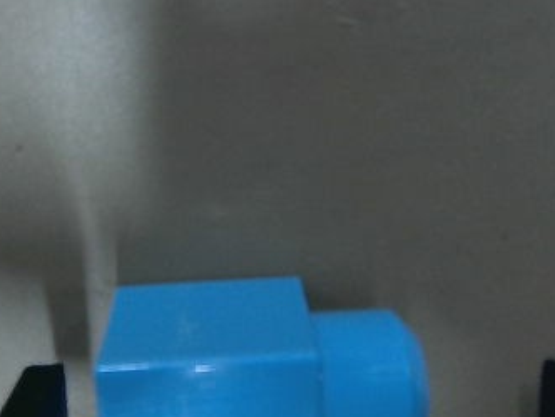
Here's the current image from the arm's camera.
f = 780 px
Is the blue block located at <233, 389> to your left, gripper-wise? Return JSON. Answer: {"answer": true}
